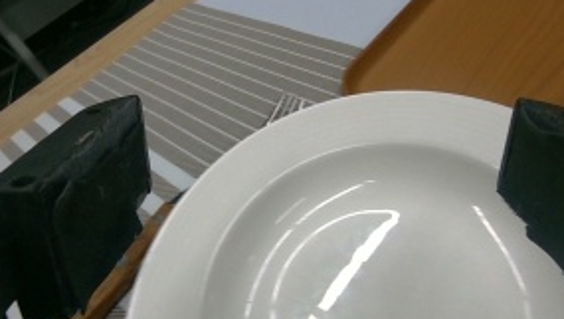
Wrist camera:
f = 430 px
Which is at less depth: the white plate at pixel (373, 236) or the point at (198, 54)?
the white plate at pixel (373, 236)

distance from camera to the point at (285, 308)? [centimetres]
19.3 cm

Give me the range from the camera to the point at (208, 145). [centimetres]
28.5 cm

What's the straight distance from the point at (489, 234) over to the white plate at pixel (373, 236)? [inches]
2.0 in

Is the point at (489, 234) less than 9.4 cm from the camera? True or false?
false

